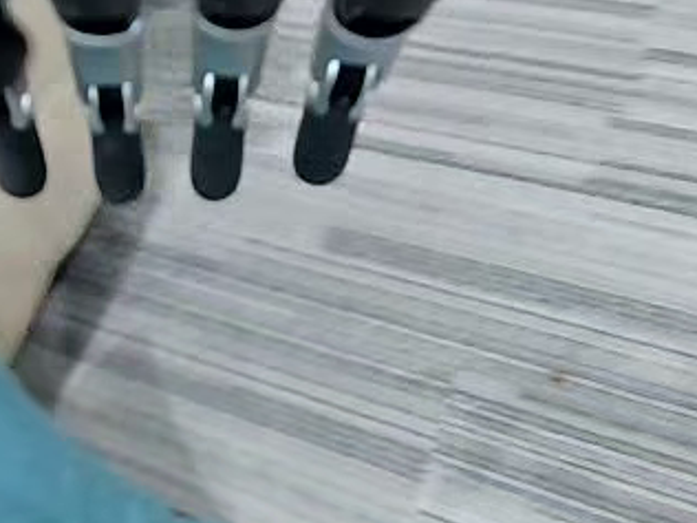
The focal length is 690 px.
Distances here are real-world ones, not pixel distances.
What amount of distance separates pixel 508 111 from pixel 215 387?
1.282 ft

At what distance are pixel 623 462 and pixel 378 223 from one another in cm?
26.8

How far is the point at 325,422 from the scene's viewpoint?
0.573 metres

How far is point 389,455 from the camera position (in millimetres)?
563

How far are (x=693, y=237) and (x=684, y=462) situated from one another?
19.4 centimetres

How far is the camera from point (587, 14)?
2.615ft

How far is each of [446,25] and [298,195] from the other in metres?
0.256

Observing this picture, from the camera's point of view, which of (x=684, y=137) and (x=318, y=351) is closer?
(x=318, y=351)

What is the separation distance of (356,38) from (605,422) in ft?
1.707

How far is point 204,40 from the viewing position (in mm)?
145

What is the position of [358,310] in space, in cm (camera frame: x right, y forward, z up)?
(0.7, 62.6, -4.3)

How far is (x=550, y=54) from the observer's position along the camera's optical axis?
77.1cm

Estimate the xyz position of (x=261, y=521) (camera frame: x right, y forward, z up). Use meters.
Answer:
(-0.066, 0.530, -0.201)

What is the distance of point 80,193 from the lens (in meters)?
0.588

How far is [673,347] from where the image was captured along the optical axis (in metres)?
0.617

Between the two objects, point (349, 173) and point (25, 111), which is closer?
point (25, 111)

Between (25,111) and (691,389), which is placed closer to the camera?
(25,111)

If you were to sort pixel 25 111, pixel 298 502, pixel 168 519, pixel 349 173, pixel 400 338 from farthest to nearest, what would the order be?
pixel 349 173, pixel 400 338, pixel 298 502, pixel 168 519, pixel 25 111

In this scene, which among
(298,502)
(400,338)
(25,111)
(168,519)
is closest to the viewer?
(25,111)

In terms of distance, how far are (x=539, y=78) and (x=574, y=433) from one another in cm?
35.5

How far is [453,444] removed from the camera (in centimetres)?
57.0

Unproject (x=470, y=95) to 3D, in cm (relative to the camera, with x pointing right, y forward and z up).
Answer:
(11.4, 74.7, 16.2)

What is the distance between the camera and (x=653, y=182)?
0.695 metres
